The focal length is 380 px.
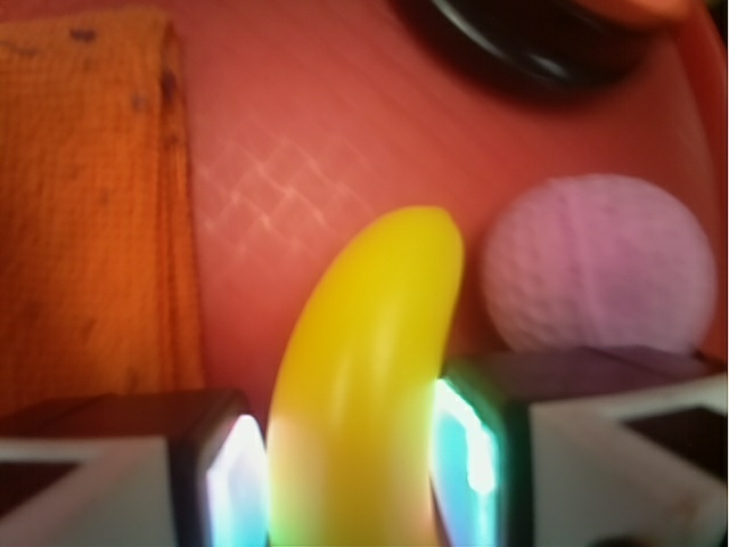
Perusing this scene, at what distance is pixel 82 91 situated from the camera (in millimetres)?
65

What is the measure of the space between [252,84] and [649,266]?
87mm

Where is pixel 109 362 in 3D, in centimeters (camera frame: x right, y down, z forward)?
(-4.1, 1.5, 6.4)

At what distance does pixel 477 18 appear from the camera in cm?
7.9

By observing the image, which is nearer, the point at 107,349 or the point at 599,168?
the point at 107,349

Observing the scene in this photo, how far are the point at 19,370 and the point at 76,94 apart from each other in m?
0.05

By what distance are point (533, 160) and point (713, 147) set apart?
7.7 centimetres

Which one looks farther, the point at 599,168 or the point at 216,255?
the point at 599,168

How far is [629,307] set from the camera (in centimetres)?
6.5

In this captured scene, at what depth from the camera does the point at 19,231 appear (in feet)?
0.20

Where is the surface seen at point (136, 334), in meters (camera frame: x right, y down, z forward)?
(-0.037, 0.010, 0.065)

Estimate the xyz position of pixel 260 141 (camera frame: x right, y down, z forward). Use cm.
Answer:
(-1.8, -2.9, 8.0)

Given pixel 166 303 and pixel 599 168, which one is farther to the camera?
pixel 599 168

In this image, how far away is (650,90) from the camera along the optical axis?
0.11m

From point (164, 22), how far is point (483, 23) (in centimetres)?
6.7

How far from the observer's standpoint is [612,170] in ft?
0.33

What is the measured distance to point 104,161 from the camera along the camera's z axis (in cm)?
6.5

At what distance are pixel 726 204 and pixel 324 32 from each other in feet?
0.45

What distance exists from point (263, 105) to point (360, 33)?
31mm

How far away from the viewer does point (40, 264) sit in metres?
0.06

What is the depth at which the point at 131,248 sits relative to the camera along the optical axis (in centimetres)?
6.5
